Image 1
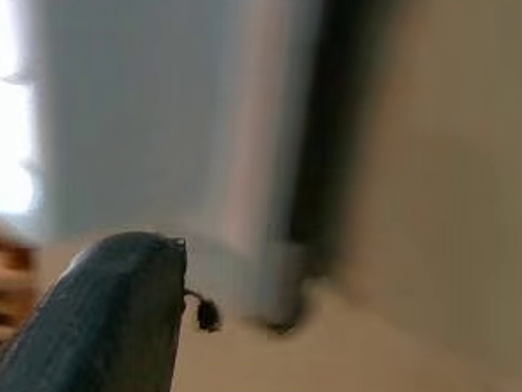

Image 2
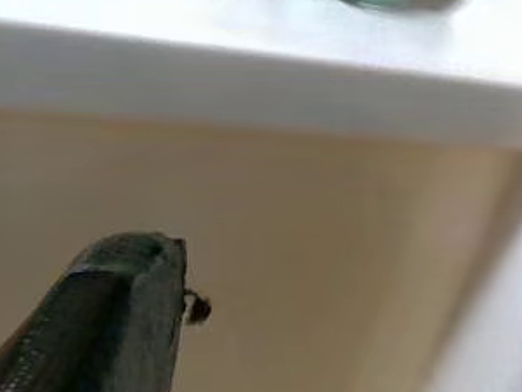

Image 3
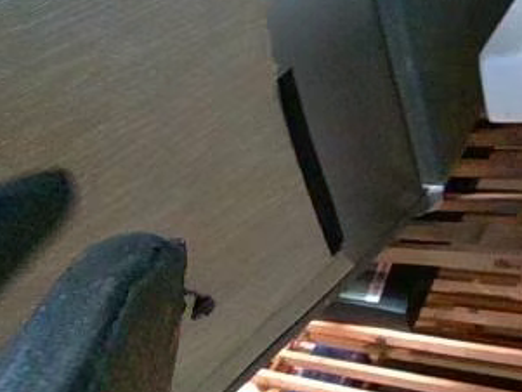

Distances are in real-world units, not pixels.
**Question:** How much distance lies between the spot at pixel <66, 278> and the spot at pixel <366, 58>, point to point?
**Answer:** roughly 37.4 cm

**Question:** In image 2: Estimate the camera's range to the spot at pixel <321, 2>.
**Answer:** roughly 35.5 cm

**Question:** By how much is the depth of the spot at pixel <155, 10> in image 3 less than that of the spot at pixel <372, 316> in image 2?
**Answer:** 8.6 cm

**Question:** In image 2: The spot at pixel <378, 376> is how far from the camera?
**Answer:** roughly 42.5 cm

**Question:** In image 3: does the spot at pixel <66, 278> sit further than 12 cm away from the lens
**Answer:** no

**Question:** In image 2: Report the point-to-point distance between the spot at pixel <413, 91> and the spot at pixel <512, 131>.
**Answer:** roughly 6.2 cm

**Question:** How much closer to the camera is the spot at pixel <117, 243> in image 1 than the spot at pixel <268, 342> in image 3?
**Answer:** 30.2 cm

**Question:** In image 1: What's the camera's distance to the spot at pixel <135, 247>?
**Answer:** roughly 8.8 cm

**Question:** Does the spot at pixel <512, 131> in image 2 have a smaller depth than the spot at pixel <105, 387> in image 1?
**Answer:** no

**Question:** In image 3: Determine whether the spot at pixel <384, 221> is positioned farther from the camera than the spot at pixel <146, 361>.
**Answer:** yes

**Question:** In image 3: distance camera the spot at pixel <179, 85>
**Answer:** roughly 32.0 cm

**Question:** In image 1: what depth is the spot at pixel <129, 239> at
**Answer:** roughly 9.2 cm

